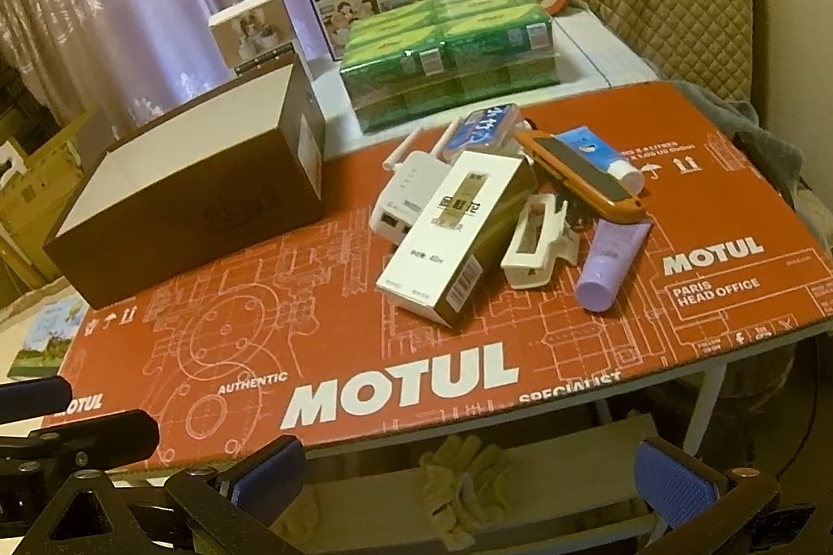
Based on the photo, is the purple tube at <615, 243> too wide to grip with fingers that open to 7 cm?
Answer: no
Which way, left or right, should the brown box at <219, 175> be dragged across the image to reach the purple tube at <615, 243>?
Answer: right
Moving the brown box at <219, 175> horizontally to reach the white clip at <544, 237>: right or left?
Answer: right
